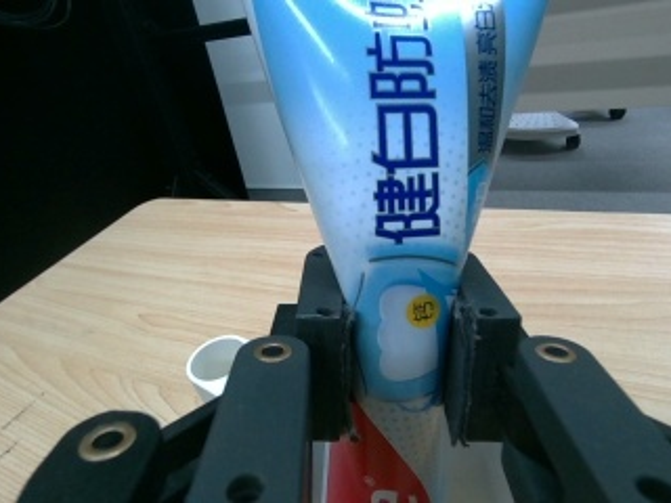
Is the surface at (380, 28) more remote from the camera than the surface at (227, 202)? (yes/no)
No
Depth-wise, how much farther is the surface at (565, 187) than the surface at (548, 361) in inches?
53.5 inches
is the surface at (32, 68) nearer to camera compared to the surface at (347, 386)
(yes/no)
No
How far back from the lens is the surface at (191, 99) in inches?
56.6 inches
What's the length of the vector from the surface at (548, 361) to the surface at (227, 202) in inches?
18.5 inches
